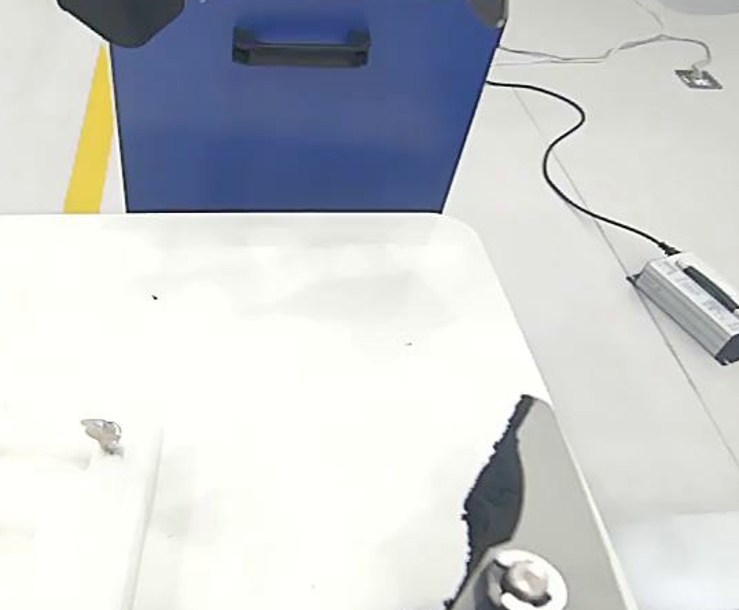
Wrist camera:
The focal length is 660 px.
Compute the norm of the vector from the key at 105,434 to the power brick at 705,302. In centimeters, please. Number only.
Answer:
151.2
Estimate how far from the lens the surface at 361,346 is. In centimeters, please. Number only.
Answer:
65.3
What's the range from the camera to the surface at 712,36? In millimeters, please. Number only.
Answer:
2969
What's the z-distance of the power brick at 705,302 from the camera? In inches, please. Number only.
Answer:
66.0
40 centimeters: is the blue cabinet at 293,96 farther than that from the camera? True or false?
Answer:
true
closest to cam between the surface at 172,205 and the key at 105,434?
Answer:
key at 105,434
